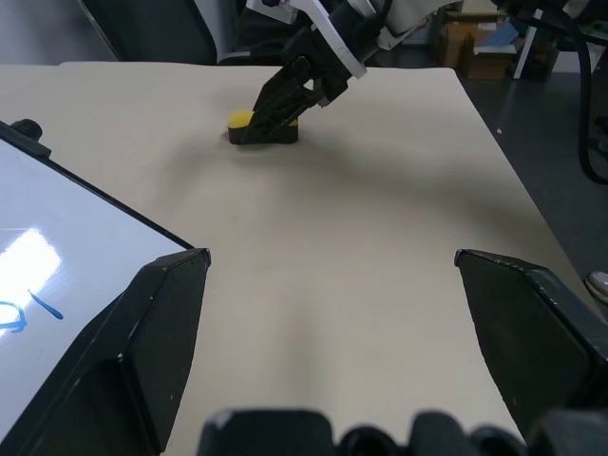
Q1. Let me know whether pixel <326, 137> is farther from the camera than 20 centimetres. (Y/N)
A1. Y.

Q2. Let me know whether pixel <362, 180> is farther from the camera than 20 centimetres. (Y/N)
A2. Y.

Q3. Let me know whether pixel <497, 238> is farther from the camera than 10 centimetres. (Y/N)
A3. Y.

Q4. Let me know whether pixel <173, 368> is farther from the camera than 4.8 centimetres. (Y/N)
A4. Y.

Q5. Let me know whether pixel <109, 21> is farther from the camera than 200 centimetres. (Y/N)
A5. N.

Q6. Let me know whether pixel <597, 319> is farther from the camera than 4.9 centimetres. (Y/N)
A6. Y.

